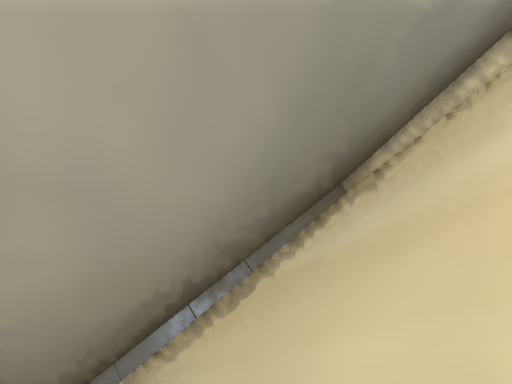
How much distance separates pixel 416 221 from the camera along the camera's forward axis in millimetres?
92

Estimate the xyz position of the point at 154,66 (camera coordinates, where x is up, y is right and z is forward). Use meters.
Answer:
(0.040, -0.033, 0.060)

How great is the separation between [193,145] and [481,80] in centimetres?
134.8

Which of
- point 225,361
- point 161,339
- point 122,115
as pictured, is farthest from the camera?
point 161,339

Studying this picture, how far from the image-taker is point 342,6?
91 mm

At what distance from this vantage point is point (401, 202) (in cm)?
14.0

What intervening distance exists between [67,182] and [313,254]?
211mm

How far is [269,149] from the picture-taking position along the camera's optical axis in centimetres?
16.5

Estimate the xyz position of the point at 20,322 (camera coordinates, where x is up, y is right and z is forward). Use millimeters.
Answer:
(-88, -159, 126)

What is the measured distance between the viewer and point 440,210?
8.4cm

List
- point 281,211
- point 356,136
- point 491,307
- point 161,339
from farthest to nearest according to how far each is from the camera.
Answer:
point 161,339
point 281,211
point 356,136
point 491,307

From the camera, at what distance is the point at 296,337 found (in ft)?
0.253

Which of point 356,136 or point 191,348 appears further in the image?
point 356,136

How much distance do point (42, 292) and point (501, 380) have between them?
0.632ft

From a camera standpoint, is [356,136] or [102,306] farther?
[356,136]

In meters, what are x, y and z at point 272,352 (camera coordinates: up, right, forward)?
(-0.069, 0.007, 0.081)

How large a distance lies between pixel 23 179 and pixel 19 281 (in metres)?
0.076

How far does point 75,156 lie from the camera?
0.066 metres

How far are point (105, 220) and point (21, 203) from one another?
0.120 ft

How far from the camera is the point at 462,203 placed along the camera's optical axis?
7.5 centimetres

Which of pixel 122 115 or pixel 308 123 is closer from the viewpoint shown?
pixel 122 115

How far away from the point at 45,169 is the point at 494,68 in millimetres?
1392

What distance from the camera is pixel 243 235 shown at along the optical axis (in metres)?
0.451
